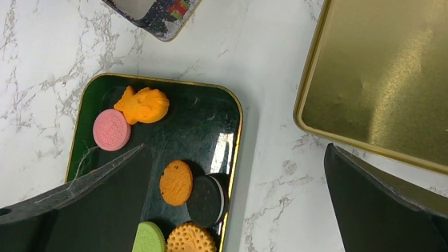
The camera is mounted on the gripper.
With respect to the gripper, is the pink cookie at pixel column 110, row 130 located on the left or on the right? Tell me briefly.
Left for the pink cookie at pixel column 110, row 130.
What forward advance puts the fingertips level with the tray at pixel column 400, row 76? Tell me briefly.
10.9 cm forward.
lateral delta fingertips to the tray at pixel column 400, row 76
Tell me briefly.
Best guess: 13.7 cm right.
Would the pink cookie at pixel column 110, row 130 remain out ahead of the end effector after it moves 5.8 cm forward?
Yes.
